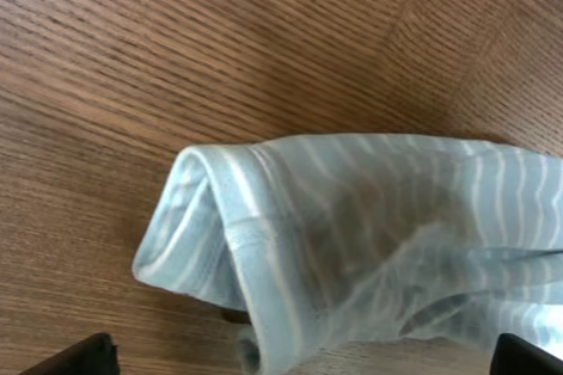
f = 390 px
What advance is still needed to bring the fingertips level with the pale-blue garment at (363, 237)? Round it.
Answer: Moving straight along its axis, the tool tip reaches the level of the pale-blue garment after 6 cm.
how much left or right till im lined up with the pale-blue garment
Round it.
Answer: The lateral move that lines the hand up with the pale-blue garment is 2 cm to the right.
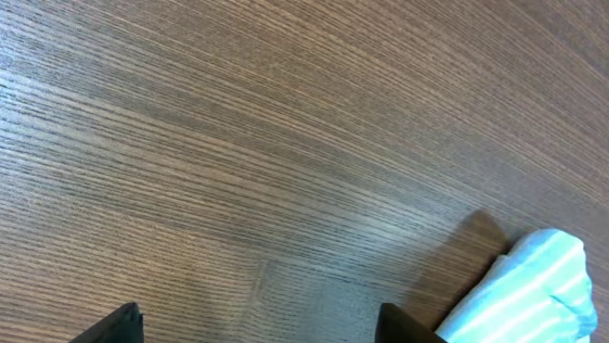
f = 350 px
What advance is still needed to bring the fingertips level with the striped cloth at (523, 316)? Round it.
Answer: Moving straight along its axis, the tool tip reaches the level of the striped cloth after 7 cm.
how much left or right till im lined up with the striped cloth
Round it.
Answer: The lateral move that lines the hand up with the striped cloth is 14 cm to the right.
